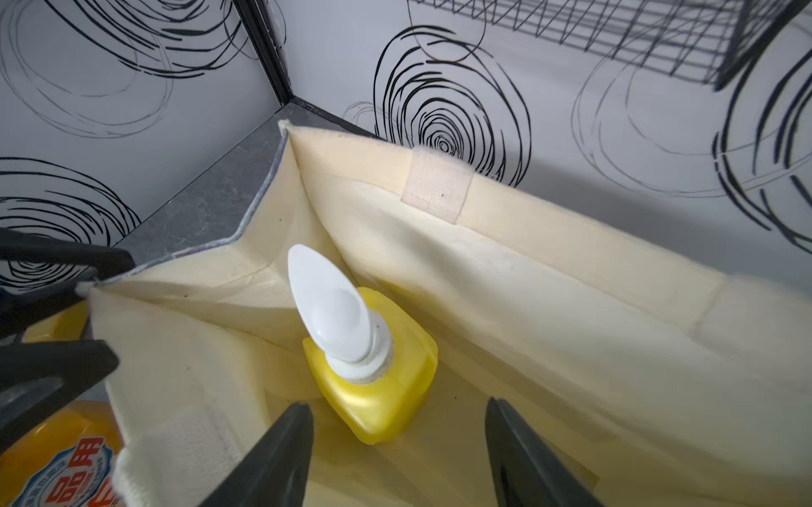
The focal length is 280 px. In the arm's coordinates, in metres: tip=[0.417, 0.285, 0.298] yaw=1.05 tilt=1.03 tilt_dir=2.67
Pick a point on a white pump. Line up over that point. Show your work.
White pump: pixel (348, 330)
Going straight down, the gripper lands at: (416, 435)
Offset right in the picture ≈ -0.020 m
Offset up in the picture ≈ 0.027 m
Picture right, in the arm's axes = (cos(yaw), sin(yaw)) = (cos(1.05), sin(1.05)) = (0.498, 0.867)
Picture up, in the arm's axes = (-sin(yaw), cos(yaw)) = (-0.867, 0.498)
Move = offset right × picture right + offset up × picture up = -0.020 × (0.498, 0.867) + 0.027 × (-0.867, 0.498) = (-0.033, -0.004) m
New position = tip + move = (0.417, 0.285) + (-0.033, -0.004) = (0.384, 0.281) m
Length of the move = √((-0.033)² + (-0.004)²) = 0.033 m
Lined up before moving (within 0.02 m)? 0.033 ≥ 0.02, so no
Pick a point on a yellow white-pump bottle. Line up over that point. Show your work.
Yellow white-pump bottle: pixel (370, 351)
Going straight down, the gripper lands at: (416, 435)
Offset right in the picture ≈ -0.014 m
Offset up in the picture ≈ 0.024 m
Picture right, in the arm's axes = (cos(yaw), sin(yaw)) = (cos(1.05), sin(1.05)) = (0.498, 0.867)
Picture up, in the arm's axes = (-sin(yaw), cos(yaw)) = (-0.867, 0.498)
Move = offset right × picture right + offset up × picture up = -0.014 × (0.498, 0.867) + 0.024 × (-0.867, 0.498) = (-0.028, 0.000) m
New position = tip + move = (0.417, 0.285) + (-0.028, 0.000) = (0.389, 0.285) m
Length of the move = √((-0.028)² + 0.000²) = 0.028 m
Lined up before moving (within 0.02 m)? 0.028 ≥ 0.02, so no
